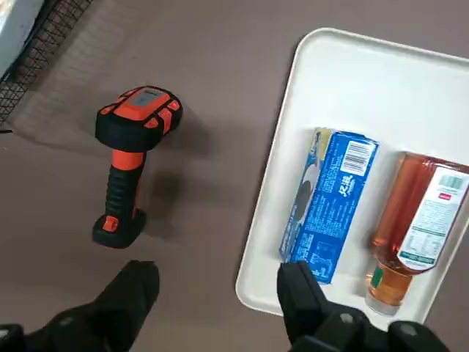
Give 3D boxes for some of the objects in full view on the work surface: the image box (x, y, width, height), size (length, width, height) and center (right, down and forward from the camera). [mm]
- orange black cordless tool: [92, 86, 90, 163]; [187, 65, 92]; [-122, -12, 338] mm

